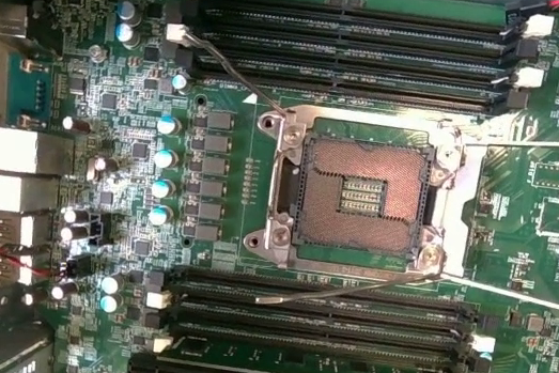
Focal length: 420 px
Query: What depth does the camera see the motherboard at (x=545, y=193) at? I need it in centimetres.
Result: 19.5 cm
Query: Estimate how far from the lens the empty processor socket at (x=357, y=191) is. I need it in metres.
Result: 0.197 m
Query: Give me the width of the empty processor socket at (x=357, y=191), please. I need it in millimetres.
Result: 58 mm
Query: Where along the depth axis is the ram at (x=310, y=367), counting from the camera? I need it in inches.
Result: 7.4 in
